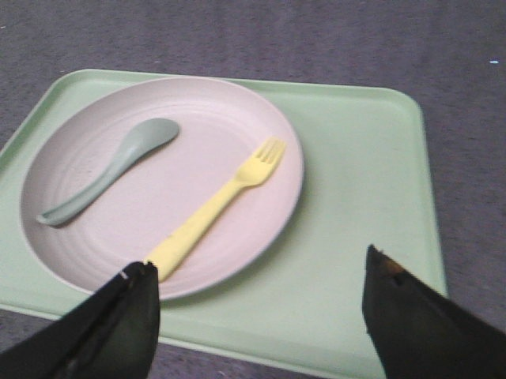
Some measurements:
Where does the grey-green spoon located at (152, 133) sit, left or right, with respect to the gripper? Left.
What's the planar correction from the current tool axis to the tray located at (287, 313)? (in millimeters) Go 21 mm right and 104 mm down.
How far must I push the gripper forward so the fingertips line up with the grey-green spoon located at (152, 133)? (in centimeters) Still 25.3 cm.
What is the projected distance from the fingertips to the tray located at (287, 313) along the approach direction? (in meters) Around 0.115 m to go.
